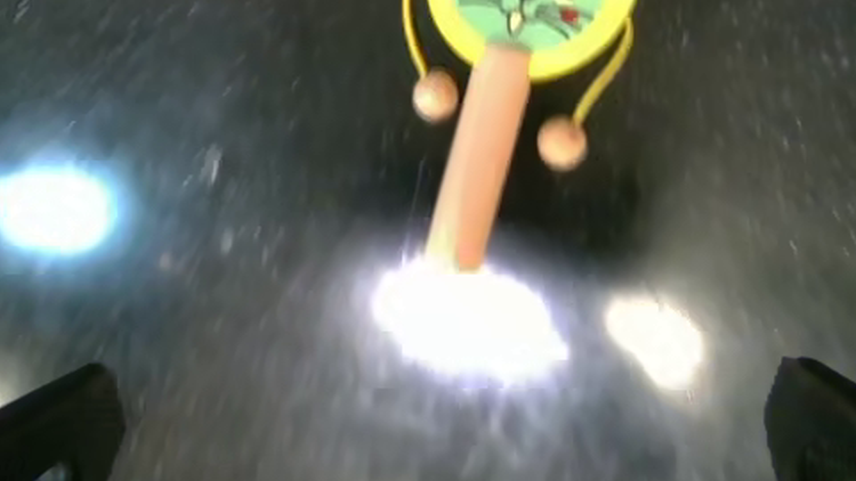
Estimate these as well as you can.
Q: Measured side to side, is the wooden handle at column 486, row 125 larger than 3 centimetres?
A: nope
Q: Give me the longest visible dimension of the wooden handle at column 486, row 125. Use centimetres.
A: 5.3
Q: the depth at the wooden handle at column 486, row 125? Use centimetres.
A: 13.5
